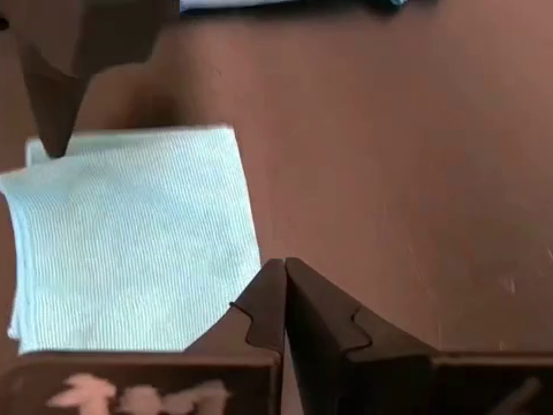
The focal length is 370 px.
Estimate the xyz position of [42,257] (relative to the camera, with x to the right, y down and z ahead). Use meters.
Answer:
(-0.151, 0.032, 0.227)

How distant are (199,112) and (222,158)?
4.1 centimetres

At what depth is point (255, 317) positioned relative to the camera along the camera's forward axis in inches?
2.72

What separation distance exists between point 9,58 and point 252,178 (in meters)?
0.211

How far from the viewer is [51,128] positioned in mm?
209

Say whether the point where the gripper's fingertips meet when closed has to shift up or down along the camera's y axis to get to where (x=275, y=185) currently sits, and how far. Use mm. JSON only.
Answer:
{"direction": "up", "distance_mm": 35}

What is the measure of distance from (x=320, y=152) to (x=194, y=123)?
0.093m

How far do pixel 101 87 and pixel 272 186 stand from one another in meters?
0.148

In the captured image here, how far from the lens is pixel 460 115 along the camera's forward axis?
0.939 ft

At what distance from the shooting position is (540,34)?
1.035 feet

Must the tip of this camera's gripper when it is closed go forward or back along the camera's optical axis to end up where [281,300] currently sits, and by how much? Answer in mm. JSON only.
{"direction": "back", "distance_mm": 32}

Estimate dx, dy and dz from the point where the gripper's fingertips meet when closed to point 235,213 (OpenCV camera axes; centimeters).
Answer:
(-2.9, -1.5, 13.9)

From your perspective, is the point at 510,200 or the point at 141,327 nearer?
the point at 141,327

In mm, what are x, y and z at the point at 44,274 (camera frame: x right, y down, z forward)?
(-148, 43, 224)

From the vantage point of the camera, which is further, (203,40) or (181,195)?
(203,40)

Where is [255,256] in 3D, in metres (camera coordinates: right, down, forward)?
(-0.014, 0.032, 0.241)

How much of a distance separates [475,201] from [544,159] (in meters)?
0.064

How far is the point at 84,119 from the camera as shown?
0.260 meters

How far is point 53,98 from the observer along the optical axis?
19.9 cm

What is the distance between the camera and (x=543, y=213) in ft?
0.881

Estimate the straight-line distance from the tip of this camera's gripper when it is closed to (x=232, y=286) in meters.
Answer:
0.131

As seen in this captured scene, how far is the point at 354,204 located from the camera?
0.258 meters

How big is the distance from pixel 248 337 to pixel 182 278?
0.181 meters

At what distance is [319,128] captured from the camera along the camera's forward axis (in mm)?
273

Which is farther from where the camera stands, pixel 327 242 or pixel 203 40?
pixel 203 40
